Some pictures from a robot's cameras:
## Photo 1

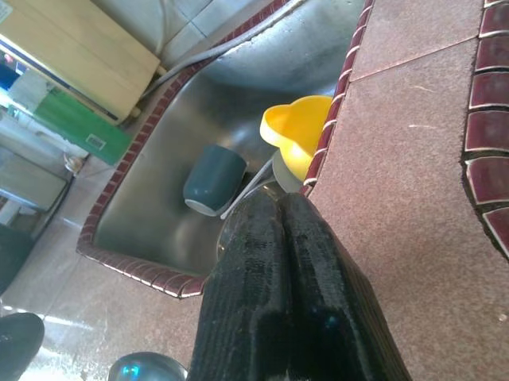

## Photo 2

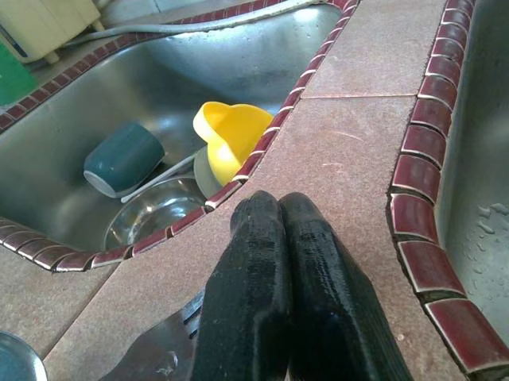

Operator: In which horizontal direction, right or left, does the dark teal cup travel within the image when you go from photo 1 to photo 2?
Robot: Left.
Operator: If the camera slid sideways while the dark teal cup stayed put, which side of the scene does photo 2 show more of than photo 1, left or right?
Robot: Right.
